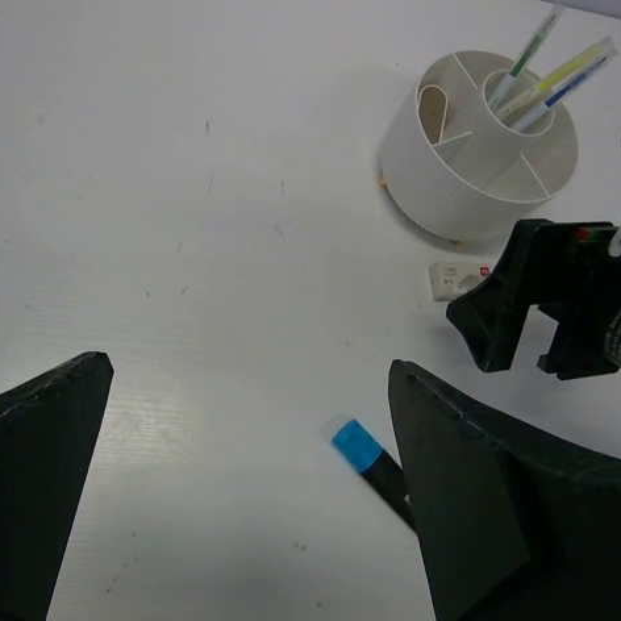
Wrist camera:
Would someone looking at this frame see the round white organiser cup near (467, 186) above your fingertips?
Yes
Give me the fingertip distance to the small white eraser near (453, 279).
Around 13.8 inches
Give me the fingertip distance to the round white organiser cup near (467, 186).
Around 12.1 inches
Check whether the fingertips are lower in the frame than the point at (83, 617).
No
